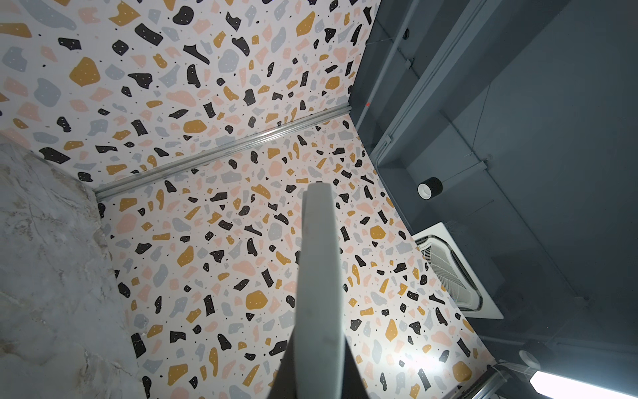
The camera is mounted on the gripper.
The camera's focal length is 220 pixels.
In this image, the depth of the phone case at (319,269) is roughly 2.6 inches.
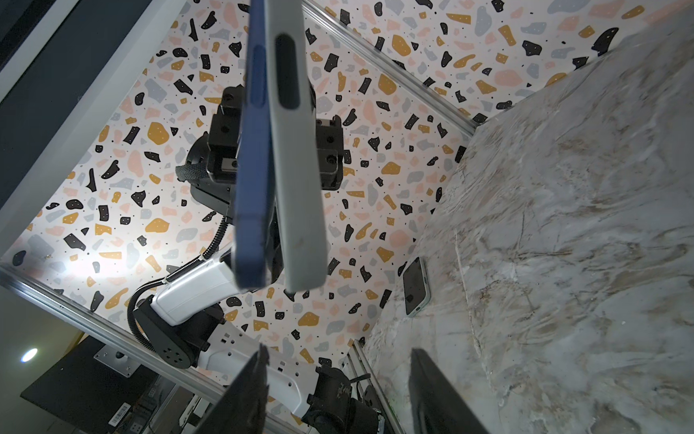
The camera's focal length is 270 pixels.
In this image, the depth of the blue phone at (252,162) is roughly 2.7 inches.
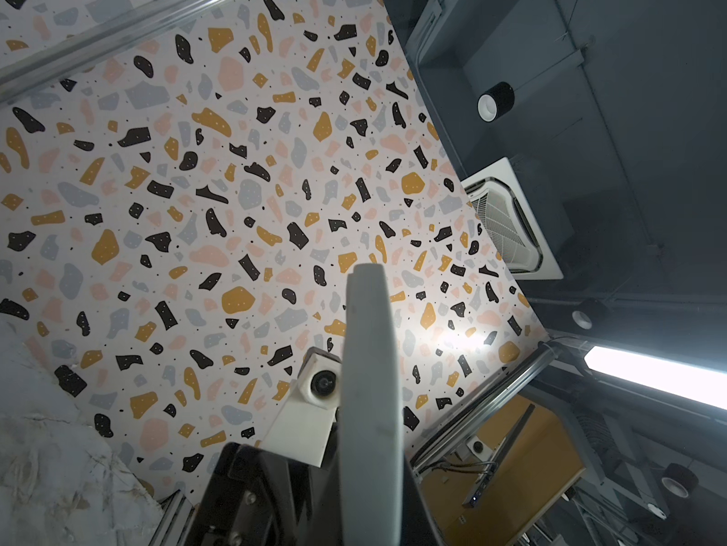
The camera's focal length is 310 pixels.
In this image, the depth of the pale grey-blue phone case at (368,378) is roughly 2.5 inches.
